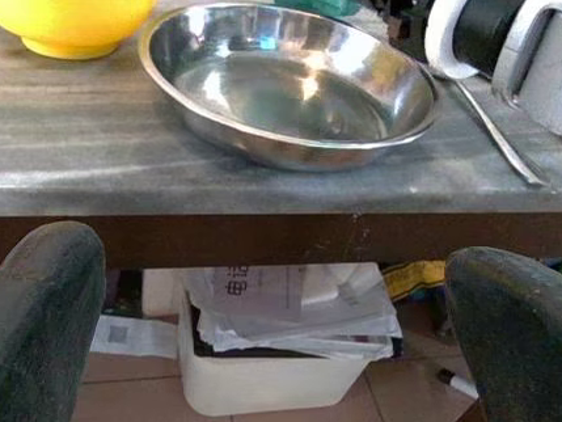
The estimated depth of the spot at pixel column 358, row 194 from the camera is 27 centimetres.
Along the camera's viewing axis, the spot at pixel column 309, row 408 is 98 centimetres out.
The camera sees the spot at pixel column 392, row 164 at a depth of 29 centimetres.
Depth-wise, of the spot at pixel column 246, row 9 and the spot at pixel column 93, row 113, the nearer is the spot at pixel column 93, row 113.
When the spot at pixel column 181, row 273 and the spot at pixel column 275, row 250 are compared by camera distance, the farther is the spot at pixel column 181, row 273.
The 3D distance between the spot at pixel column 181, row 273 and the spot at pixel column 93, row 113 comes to 56 centimetres.
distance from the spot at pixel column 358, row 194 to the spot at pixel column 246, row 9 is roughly 15 centimetres
